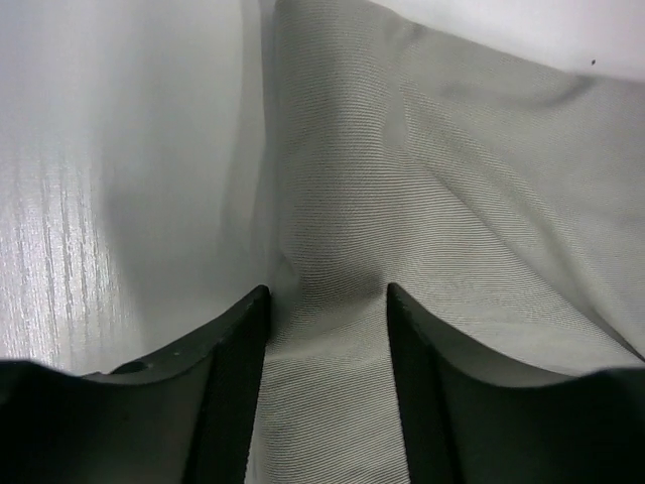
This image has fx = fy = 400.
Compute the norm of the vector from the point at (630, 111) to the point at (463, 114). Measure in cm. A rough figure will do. 13cm
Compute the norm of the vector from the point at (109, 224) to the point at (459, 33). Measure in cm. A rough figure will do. 16cm
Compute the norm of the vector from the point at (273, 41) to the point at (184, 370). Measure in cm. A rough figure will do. 12cm
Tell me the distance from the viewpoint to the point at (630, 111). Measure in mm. 227mm
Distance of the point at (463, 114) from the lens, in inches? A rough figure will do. 7in
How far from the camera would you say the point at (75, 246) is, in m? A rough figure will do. 0.13m
